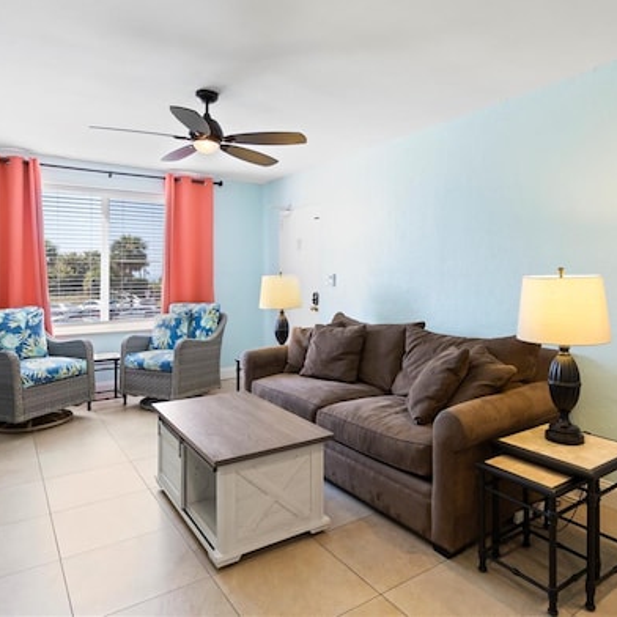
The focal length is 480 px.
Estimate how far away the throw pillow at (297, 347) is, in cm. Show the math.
Edge pixels: (302, 326), (290, 373)
Physical span ≈ 39.2 cm
Span in the image = √((302 - 290)² + (373 - 326)²) = 49 px
Depth = focal length × physical span / span in the image = 480 × 39.2 / 49 = 384.0 cm
